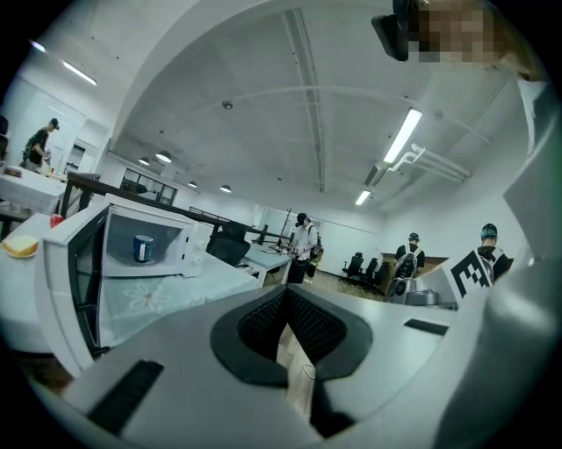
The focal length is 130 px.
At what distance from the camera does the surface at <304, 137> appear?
285.2cm
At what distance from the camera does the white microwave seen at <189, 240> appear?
50.7cm
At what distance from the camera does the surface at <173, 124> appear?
259.9cm
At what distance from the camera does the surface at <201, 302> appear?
41.4cm
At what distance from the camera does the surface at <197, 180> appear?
556.8cm
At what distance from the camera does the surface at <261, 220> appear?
575.9cm
